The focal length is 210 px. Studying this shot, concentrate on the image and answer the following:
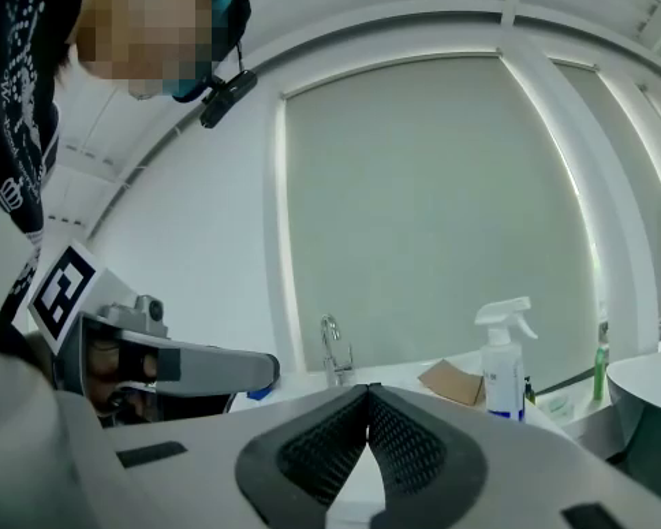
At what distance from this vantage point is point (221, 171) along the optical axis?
44.85 inches

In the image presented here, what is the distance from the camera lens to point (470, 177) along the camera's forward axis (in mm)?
818

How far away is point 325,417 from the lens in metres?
0.07

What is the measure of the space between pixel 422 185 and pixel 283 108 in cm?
117.7

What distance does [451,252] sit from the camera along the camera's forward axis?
80.1 centimetres

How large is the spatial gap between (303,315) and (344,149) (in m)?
0.91

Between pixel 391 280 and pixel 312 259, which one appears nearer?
pixel 391 280

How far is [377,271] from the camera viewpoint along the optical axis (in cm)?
90.2

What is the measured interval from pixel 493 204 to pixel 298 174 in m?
1.05

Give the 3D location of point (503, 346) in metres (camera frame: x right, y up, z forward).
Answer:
(0.232, -0.111, 0.203)

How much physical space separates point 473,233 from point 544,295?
0.46 meters

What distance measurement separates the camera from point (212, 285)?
3.239ft

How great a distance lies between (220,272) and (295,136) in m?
0.94

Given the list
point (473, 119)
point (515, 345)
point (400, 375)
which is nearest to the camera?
point (515, 345)

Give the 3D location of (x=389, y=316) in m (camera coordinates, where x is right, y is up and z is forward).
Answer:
(0.257, -0.228, 0.848)

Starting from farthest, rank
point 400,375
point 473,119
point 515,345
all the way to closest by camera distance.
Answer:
point 473,119 → point 400,375 → point 515,345

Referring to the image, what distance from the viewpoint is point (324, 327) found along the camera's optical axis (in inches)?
26.04

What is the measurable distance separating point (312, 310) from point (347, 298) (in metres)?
0.19

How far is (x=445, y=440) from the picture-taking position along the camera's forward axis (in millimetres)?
45

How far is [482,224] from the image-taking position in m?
0.77

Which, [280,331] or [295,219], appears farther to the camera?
[295,219]

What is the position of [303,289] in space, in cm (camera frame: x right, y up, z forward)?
(-13.3, -12.1, 101.6)

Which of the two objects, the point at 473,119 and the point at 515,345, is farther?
the point at 473,119
